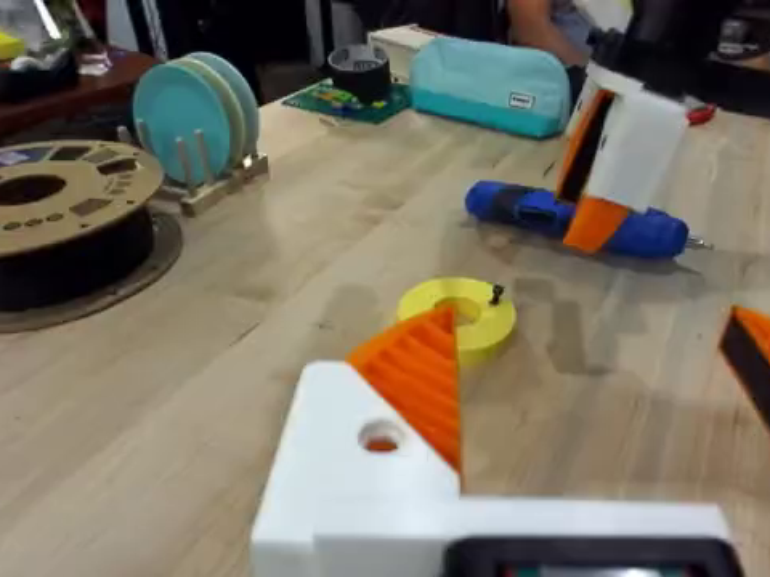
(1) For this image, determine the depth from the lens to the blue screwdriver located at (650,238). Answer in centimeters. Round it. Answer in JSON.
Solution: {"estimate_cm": 51}
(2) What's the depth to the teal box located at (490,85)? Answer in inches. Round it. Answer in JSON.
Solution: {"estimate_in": 30}
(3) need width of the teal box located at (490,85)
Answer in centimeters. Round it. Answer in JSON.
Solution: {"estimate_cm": 10}
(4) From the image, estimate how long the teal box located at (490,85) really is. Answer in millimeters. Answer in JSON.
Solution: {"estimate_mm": 225}
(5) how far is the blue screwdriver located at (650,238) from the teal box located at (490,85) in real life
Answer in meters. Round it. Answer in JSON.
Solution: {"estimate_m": 0.36}
